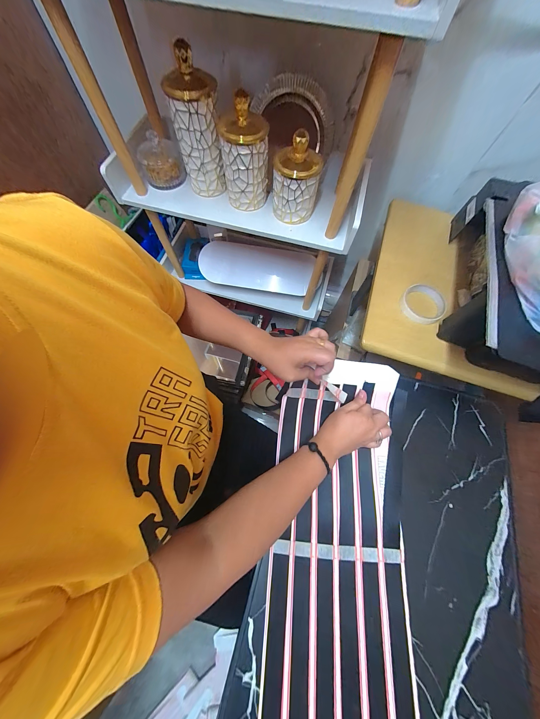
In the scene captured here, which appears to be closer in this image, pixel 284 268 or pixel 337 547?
pixel 337 547

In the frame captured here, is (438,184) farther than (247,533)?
Yes

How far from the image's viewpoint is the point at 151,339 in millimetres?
234

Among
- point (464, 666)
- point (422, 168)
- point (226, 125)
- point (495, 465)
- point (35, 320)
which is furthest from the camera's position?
point (422, 168)

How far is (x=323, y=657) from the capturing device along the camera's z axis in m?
0.35

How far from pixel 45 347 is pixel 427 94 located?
899mm

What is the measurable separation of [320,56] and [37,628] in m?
1.00

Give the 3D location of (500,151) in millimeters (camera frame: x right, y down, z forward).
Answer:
(563, -510, 556)

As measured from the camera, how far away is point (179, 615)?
22.6cm

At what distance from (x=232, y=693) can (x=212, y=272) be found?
3.015 ft

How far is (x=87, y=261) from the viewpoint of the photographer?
184 millimetres

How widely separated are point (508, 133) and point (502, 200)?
0.24m

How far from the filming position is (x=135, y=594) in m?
0.20

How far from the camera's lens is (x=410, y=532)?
37.4 centimetres

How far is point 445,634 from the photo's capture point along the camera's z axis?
1.086 feet

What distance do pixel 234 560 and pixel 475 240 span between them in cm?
78.6

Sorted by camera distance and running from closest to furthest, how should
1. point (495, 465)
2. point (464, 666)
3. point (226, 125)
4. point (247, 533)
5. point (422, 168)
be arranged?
point (247, 533), point (464, 666), point (495, 465), point (226, 125), point (422, 168)

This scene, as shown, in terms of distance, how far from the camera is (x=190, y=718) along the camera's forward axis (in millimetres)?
712

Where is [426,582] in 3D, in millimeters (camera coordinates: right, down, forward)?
(242, 345, 352)

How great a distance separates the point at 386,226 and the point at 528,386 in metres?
0.47

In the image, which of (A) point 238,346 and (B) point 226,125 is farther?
(B) point 226,125

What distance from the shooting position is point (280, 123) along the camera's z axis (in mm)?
582

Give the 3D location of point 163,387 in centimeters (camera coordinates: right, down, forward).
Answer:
(-11.6, 3.1, 24.8)
